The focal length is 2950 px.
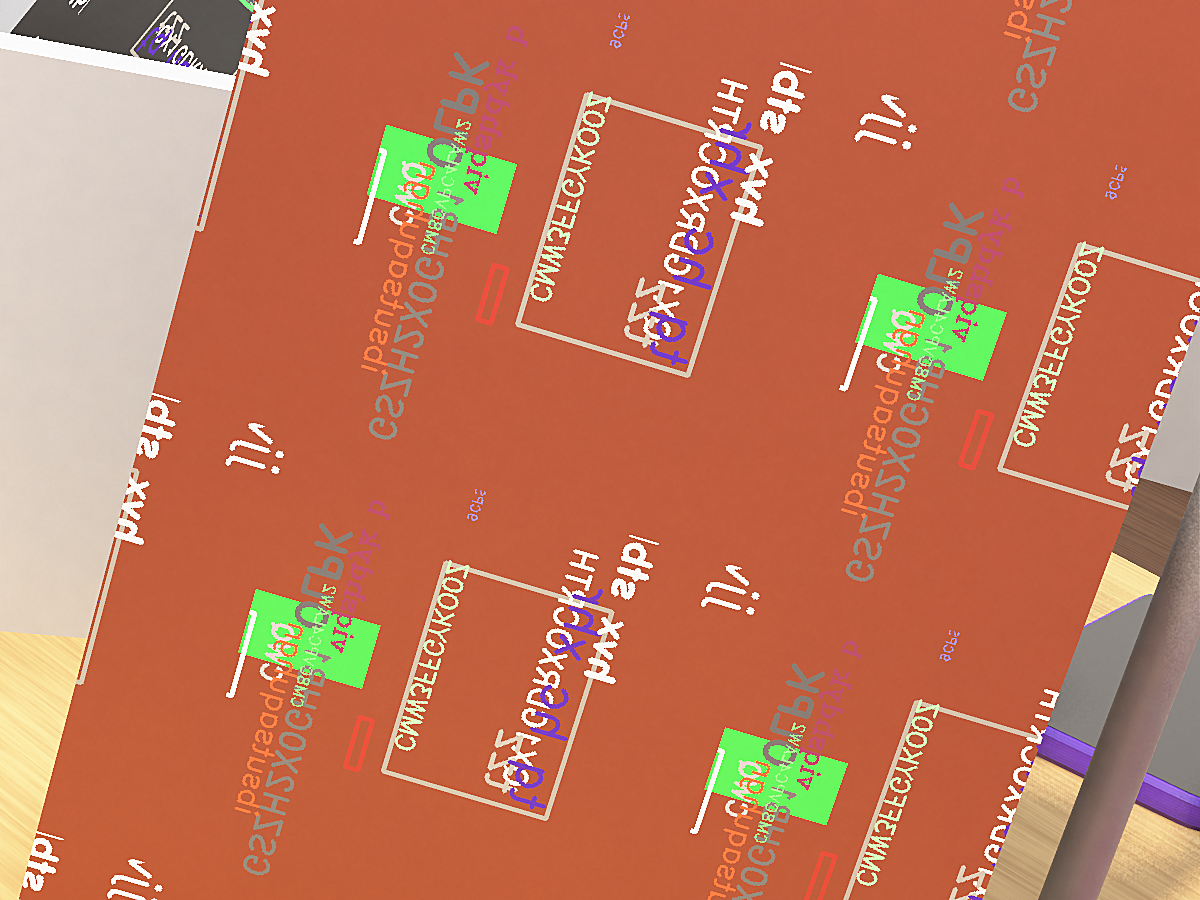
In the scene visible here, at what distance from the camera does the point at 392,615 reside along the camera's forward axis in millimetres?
477

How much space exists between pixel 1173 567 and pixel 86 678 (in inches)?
8.28

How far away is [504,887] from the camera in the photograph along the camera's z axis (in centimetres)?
49.0

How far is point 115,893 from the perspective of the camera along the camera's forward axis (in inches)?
19.43

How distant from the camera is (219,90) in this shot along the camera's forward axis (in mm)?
578

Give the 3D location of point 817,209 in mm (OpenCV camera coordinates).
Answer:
(33, -37, 455)

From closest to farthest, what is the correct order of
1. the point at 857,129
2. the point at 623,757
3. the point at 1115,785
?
the point at 857,129, the point at 623,757, the point at 1115,785

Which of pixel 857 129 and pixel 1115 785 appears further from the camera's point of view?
pixel 1115 785

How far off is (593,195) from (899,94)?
0.162 feet

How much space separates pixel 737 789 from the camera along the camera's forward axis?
0.483 m

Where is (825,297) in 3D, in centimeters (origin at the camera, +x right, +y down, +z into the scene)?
(3.5, -2.4, 45.9)

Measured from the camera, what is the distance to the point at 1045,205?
17.84 inches

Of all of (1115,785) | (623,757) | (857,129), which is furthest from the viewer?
(1115,785)

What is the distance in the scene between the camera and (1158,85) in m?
0.447

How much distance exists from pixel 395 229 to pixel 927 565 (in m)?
0.100

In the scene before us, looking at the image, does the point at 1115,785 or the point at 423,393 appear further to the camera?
the point at 1115,785

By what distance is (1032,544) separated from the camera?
18.46 inches

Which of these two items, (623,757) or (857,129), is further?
(623,757)

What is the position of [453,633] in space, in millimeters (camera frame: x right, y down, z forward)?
(-24, 30, 477)

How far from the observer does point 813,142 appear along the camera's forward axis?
1.482 feet

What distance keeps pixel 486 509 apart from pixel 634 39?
0.079 meters

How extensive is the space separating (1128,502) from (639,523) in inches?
3.04
